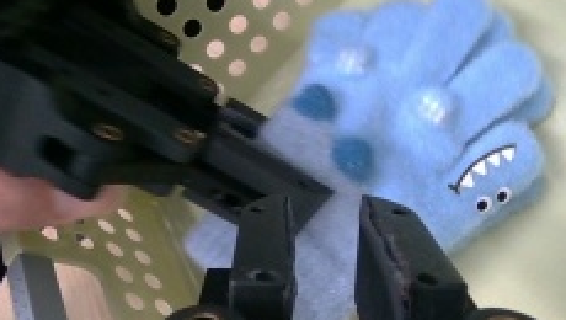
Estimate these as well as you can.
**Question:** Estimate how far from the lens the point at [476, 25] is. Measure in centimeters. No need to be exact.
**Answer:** 19 centimeters

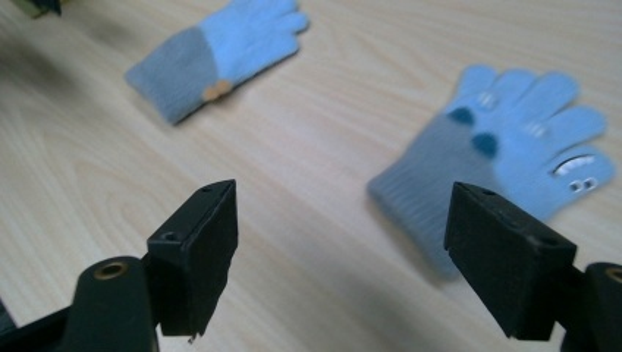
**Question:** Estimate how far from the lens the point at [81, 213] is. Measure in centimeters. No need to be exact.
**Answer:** 18 centimeters

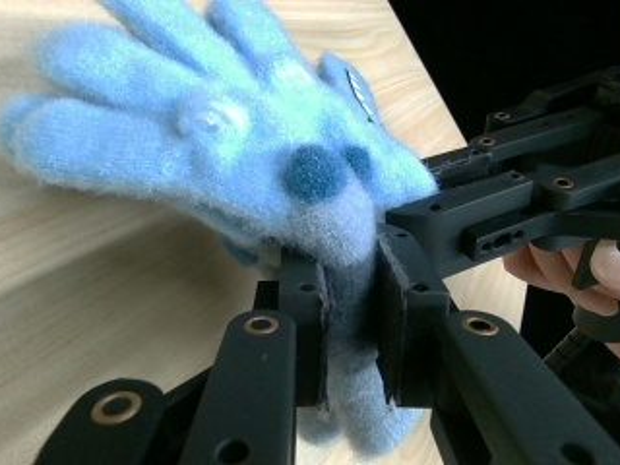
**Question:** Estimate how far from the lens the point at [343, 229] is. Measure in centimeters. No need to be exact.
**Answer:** 9 centimeters

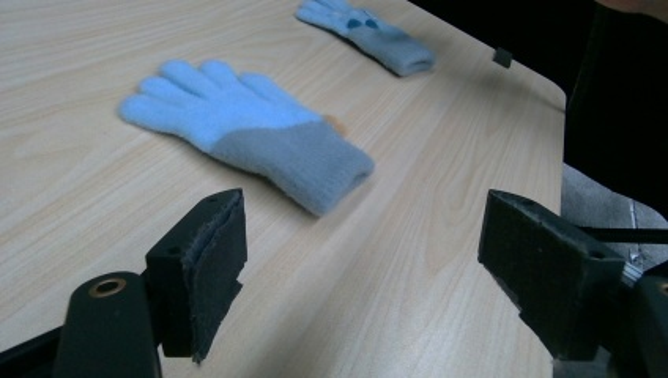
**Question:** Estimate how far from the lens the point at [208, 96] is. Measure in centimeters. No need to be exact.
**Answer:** 19 centimeters

